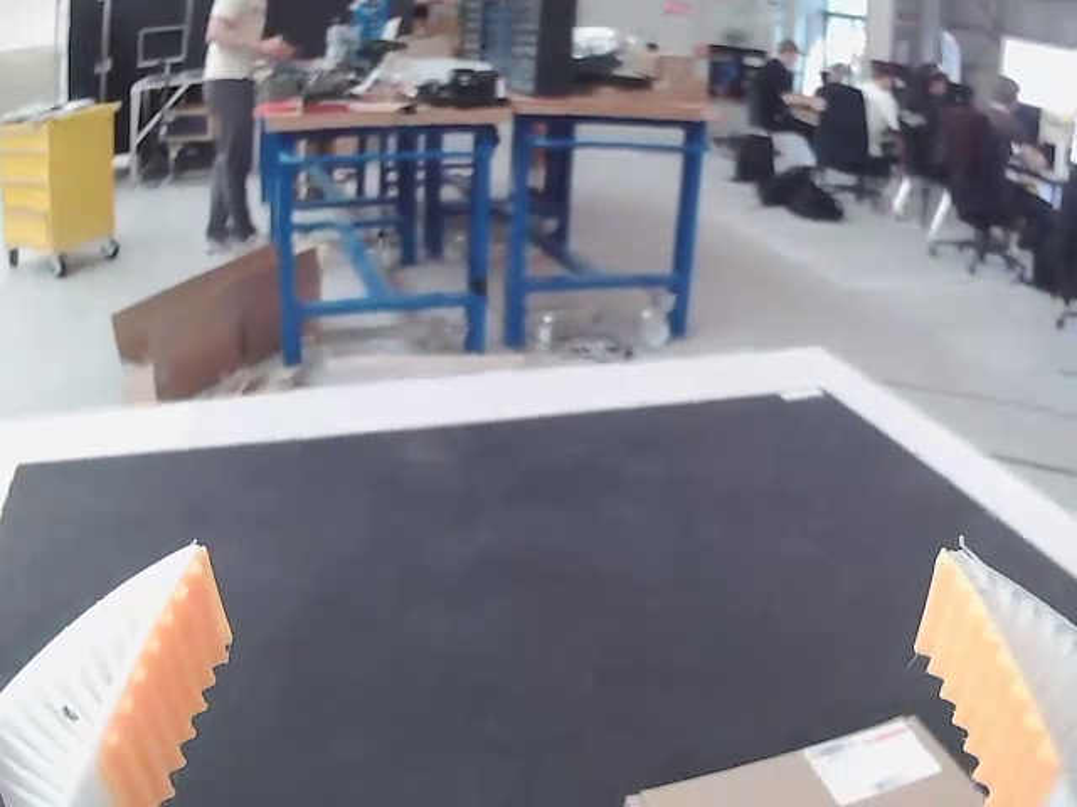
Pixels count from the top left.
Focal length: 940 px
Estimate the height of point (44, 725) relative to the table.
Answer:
~355 millimetres.
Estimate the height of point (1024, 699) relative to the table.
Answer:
~362 millimetres.
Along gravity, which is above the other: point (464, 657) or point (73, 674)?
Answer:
Point (73, 674).
